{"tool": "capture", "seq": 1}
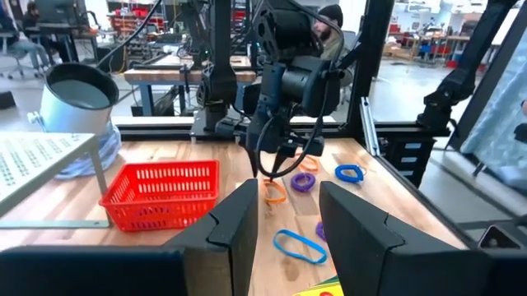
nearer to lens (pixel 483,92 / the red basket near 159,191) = red basket near 159,191
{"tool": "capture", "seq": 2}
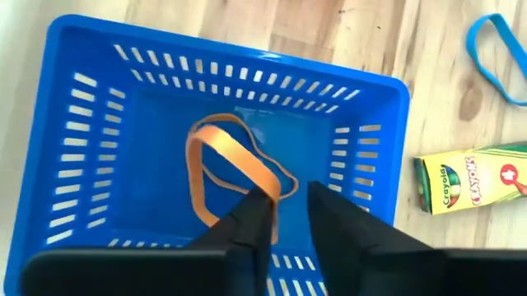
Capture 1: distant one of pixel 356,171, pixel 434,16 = pixel 434,16
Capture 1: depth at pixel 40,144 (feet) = 1
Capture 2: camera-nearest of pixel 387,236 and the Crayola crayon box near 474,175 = pixel 387,236
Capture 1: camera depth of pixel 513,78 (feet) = 7
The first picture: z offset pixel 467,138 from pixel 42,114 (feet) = 7
